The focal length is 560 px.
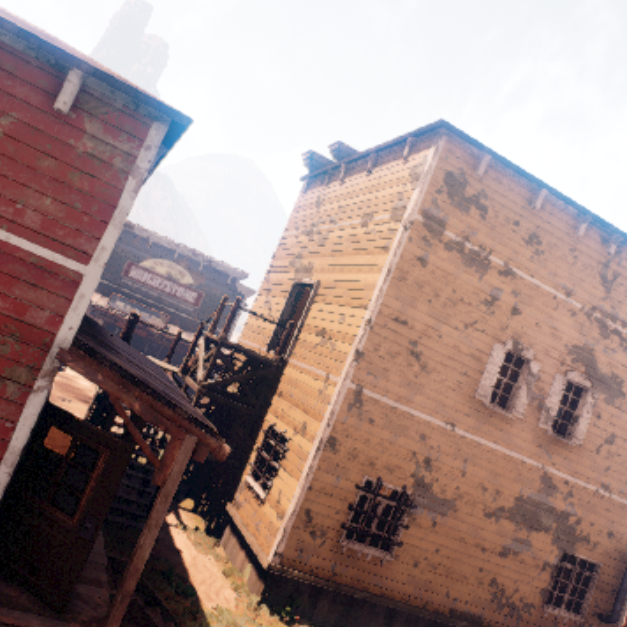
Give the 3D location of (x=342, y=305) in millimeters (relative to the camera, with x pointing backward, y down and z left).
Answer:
(-13685, -228, -646)

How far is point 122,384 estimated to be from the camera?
6577 millimetres

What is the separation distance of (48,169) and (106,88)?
3.83ft

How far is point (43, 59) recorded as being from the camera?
19.4 feet

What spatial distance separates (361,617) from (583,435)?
702 cm

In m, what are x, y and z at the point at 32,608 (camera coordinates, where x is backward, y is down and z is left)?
(-6.77, 3.59, 3.45)

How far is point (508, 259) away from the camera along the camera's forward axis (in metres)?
13.8

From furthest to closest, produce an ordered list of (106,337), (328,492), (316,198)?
(316,198) > (328,492) > (106,337)

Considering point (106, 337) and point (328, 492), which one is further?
point (328, 492)

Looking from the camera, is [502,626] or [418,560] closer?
[418,560]

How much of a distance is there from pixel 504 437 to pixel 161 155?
10.5 metres

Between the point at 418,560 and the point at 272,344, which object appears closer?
the point at 418,560

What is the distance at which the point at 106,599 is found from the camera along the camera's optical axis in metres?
7.71

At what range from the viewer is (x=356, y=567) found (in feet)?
41.7

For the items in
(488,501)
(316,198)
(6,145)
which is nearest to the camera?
(6,145)

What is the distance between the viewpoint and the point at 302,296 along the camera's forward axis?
17.0m

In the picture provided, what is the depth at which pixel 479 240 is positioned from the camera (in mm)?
13424

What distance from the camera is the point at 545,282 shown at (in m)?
14.3

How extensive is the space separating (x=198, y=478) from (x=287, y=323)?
250 inches

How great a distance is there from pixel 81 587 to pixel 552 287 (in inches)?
472

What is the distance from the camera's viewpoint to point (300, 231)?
18413 millimetres

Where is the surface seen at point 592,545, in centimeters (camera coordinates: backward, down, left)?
(-1544, 580, -696)

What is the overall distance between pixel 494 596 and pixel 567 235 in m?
8.85
